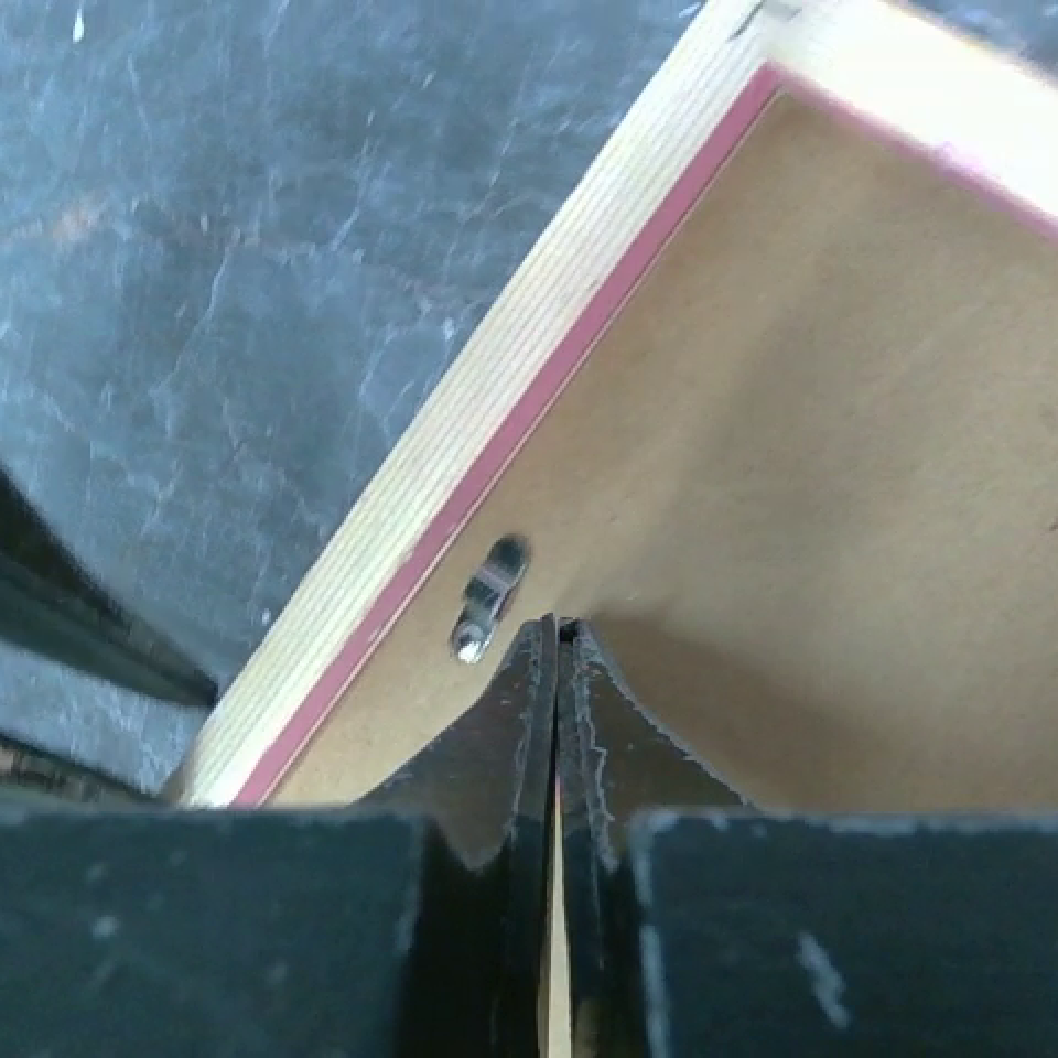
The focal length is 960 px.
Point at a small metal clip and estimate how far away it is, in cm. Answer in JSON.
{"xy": [499, 574], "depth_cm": 16.2}
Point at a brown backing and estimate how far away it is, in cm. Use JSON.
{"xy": [990, 556], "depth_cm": 12.8}
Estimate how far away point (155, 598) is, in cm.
21.9
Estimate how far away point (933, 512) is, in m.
0.132
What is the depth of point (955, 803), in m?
0.127
